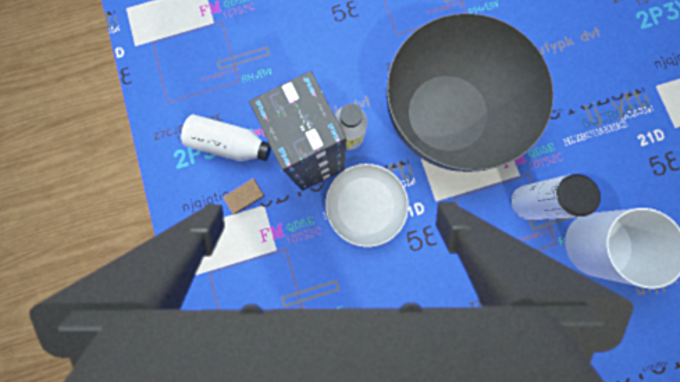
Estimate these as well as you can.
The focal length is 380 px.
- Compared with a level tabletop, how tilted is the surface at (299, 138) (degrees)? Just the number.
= 0
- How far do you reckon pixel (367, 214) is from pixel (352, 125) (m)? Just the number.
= 0.157
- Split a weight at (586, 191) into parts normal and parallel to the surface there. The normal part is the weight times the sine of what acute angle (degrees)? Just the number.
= 90
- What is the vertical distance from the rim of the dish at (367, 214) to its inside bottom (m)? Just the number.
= 0.024
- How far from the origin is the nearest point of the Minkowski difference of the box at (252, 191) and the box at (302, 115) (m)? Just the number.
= 0.056
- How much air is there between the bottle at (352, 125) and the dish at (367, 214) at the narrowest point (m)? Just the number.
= 0.031
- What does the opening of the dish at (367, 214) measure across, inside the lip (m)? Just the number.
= 0.119
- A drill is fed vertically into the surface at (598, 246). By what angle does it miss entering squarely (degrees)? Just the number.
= 89
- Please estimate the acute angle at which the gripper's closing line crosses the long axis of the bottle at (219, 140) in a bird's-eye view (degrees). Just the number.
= 16
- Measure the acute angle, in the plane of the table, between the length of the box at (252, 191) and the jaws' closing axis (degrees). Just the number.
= 31
